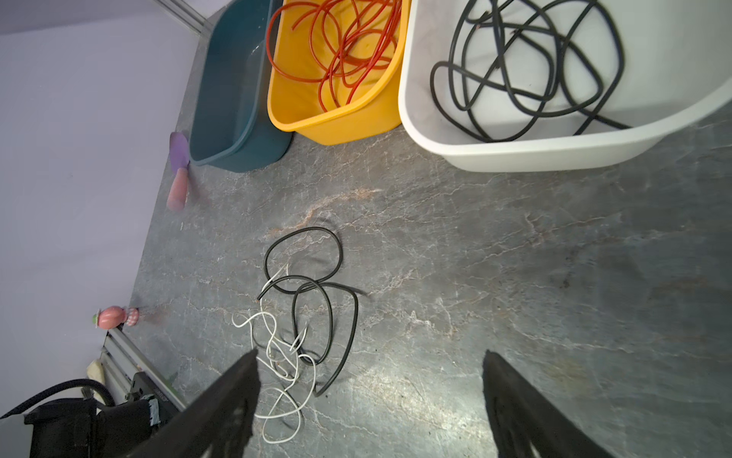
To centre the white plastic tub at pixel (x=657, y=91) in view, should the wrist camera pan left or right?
right
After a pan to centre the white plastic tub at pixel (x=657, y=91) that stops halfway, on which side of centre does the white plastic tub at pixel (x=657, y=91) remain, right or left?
right
